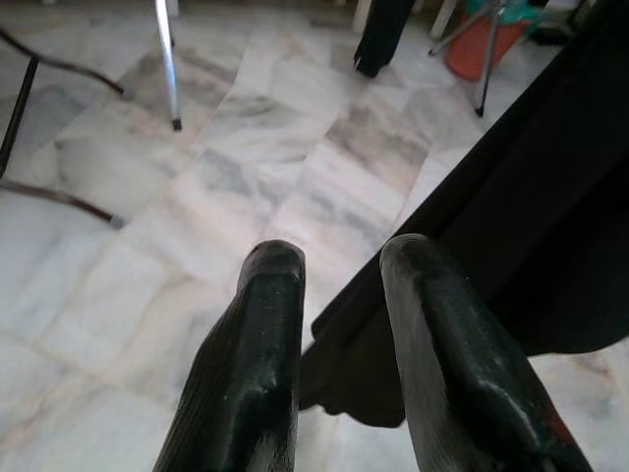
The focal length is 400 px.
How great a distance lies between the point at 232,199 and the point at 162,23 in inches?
17.99

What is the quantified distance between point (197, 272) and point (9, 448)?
0.402 meters

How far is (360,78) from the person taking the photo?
136.2 cm

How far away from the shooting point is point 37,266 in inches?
30.54

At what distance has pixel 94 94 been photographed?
1.049 metres

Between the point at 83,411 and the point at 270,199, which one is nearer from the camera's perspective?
the point at 83,411

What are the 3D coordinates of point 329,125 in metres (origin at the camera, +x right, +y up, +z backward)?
(0.030, 0.331, -1.184)

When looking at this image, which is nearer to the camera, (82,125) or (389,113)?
(82,125)

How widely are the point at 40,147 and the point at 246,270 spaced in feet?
3.479

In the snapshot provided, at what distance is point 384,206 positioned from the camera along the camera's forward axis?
1.043 m

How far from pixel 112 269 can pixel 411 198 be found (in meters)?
0.749

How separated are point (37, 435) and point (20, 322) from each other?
8.02 inches

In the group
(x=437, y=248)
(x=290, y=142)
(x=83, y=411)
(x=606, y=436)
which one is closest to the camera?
(x=437, y=248)

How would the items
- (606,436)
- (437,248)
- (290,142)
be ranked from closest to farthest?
(437,248) → (606,436) → (290,142)

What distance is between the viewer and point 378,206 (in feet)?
3.407

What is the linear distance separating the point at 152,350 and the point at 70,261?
26.0cm

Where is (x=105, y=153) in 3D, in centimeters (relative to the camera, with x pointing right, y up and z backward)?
(-51.4, 19.7, -94.4)

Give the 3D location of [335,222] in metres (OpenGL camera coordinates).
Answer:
(0.040, 0.033, -0.979)

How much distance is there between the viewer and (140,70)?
114.8cm

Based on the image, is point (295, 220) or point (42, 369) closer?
point (42, 369)

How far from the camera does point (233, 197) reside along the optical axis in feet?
3.136

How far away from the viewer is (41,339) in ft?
2.300

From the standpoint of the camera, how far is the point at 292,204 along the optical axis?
983mm
